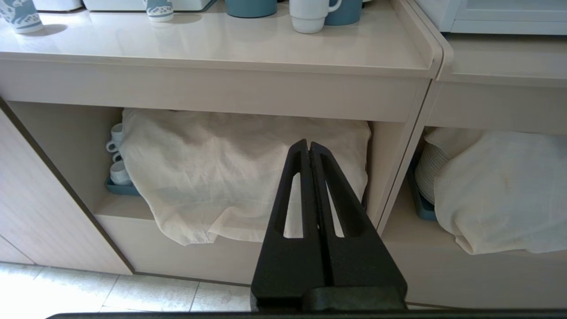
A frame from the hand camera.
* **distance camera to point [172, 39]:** 540mm
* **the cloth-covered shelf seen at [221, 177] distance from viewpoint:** 797mm
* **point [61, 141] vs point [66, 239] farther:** point [66, 239]
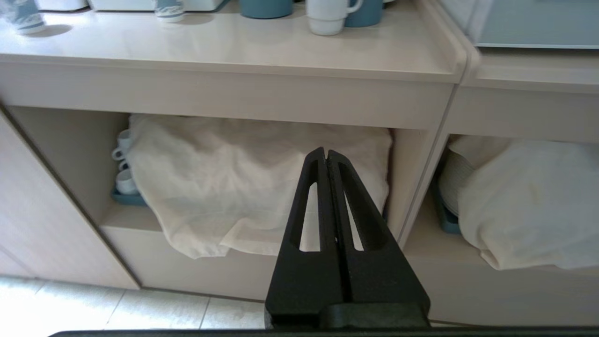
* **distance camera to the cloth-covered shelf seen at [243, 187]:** 791mm
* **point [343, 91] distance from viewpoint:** 482mm
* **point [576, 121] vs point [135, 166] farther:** point [135, 166]
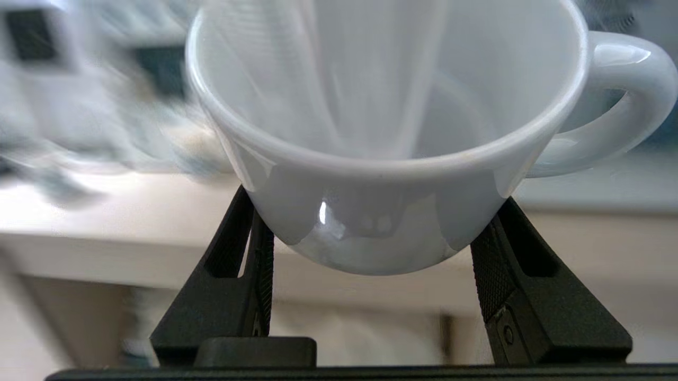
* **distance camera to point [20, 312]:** 647mm
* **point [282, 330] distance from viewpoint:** 726mm
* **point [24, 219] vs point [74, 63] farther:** point [74, 63]
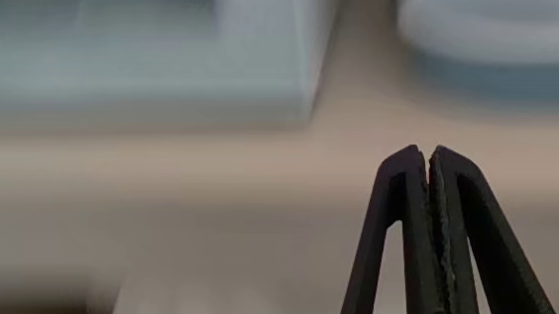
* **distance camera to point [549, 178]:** 416mm
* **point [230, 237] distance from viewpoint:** 477mm
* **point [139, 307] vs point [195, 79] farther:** point [139, 307]
